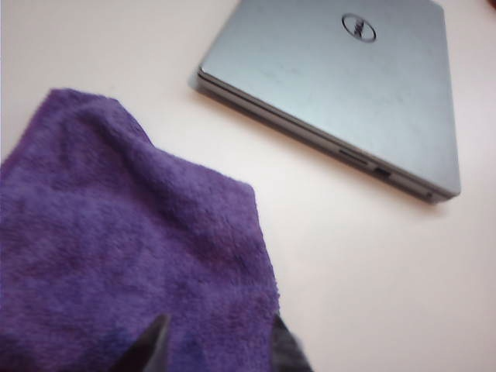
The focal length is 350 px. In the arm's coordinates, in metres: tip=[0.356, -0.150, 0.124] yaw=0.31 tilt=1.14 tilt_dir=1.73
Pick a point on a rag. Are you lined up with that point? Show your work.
Rag: pixel (132, 249)
Going straight down, the gripper lands at: (185, 360)
Offset right in the image ≈ -0.028 m
Offset up in the image ≈ 0.047 m
Image right, in the arm's axes = (cos(yaw), sin(yaw)) = (cos(0.31), sin(0.31)) = (0.952, 0.305)
Image up, in the arm's axes = (-sin(yaw), cos(yaw)) = (-0.305, 0.952)
Move = offset right * image right + offset up * image up = -0.028 * (0.952, 0.305) + 0.047 * (-0.305, 0.952) = (-0.041, 0.036) m
New position = tip + move = (0.356, -0.150) + (-0.041, 0.036) = (0.315, -0.114) m
Length of the move = sqrt((-0.041)^2 + 0.036^2) = 0.055 m
Lined up (within 0.02 m)? 0.055 >= 0.02, so no
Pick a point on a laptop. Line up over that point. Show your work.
Laptop: pixel (349, 84)
Going straight down, the gripper lands at: (185, 360)
Offset right in the image ≈ 0.113 m
Offset up in the image ≈ 0.222 m
Image right, in the arm's axes = (cos(yaw), sin(yaw)) = (cos(0.31), sin(0.31)) = (0.952, 0.305)
Image up, in the arm's axes = (-sin(yaw), cos(yaw)) = (-0.305, 0.952)
Move = offset right * image right + offset up * image up = 0.113 * (0.952, 0.305) + 0.222 * (-0.305, 0.952) = (0.040, 0.246) m
New position = tip + move = (0.356, -0.150) + (0.040, 0.246) = (0.396, 0.096) m
Length of the move = sqrt(0.040^2 + 0.246^2) = 0.249 m
Lined up before the move (within 0.02 m)? 0.249 >= 0.02, so no
